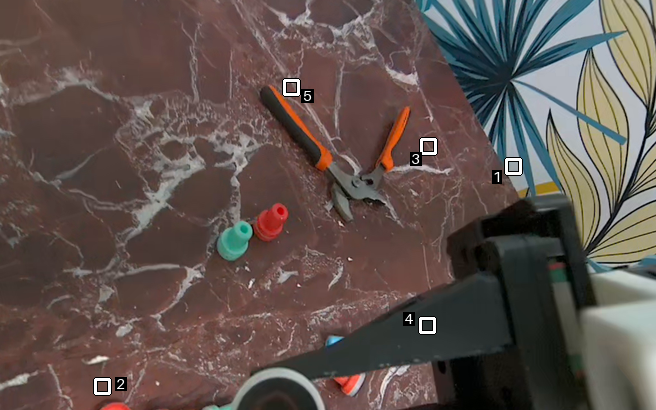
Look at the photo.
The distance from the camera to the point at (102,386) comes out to 30.6 cm.
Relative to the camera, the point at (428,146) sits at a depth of 65.0 cm.
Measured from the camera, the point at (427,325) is 12.8 cm away.
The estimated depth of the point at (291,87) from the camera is 55.3 cm.
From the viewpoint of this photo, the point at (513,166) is 78.9 cm away.
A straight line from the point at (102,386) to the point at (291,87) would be 38.0 cm long.
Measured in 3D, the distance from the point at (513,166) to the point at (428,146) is 22.8 cm.
